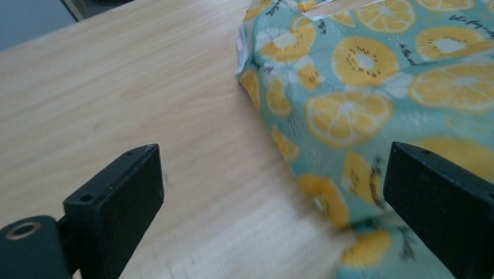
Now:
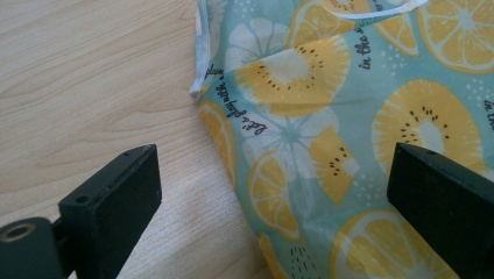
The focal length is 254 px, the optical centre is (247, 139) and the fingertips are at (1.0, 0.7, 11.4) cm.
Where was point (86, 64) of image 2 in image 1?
[169, 75]
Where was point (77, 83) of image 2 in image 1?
[164, 85]
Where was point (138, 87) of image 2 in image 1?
[199, 85]
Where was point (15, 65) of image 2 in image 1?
[130, 79]
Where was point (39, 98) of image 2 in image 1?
[143, 94]
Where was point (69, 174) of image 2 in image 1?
[161, 131]
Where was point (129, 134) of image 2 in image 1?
[195, 109]
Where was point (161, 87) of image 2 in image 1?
[213, 84]
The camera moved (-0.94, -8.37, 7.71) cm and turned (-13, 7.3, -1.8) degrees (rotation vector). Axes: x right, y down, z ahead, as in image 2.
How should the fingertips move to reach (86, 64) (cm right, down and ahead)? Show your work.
In image 1: (169, 75)
Lens distortion: small
Without the rotation = (169, 75) rotated by (13, -7.3, 1.8) degrees = (126, 0)
Disparity in y = 0 − 64 = -64 px
Pixels from centre = 0 − 139 = -139 px
Depth = (focal length × move down − pixels from centre × move ahead) ÷ disparity = (254 × (-8.37) − (-139) × 7.71) ÷ (-64) = (-2125.98 − (-1071.69)) ÷ (-64) = -1054.29 ÷ (-64) = 16.5 cm
Right of the camera = (x − centre x) × depth ÷ focal length = (86 − 247) × 16.5 ÷ 254 = -10.5 cm
Down from the camera = (y − centre y) × depth ÷ focal length = (64 − 139) × 16.5 ÷ 254 = -4.9 cm
From the fingertips = (right, down, depth) − fingertips = (-10.5, -4.9, 16.5) − (1.0, 0.7, 11.4) = (-11.5, -5.6, 5.1) cm
Would closing now pinch that exact spot? no
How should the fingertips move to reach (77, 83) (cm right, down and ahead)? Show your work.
In image 1: (164, 85)
Lens distortion: small
Without the rotation = (164, 85) rotated by (13, -7.3, 1.8) degrees = (120, 12)
Disparity in y = 12 − 83 = -71 px
Pixels from centre = 12 − 139 = -127 px
Depth = (focal length × move down − pixels from centre × move ahead) ÷ disparity = (254 × (-8.37) − (-127) × 7.71) ÷ (-71) = (-2125.98 − (-979.17)) ÷ (-71) = -1146.81 ÷ (-71) = 16.2 cm
Right of the camera ≈ -11.0 cm
Down from the camera ≈ -3.7 cm
From the fingertips = (right, down, depth) − fingertips = (-11.0, -3.7, 16.2) − (1.0, 0.7, 11.4) = (-12.0, -4.4, 4.8) cm
Would closing now pinch that exact spot? no
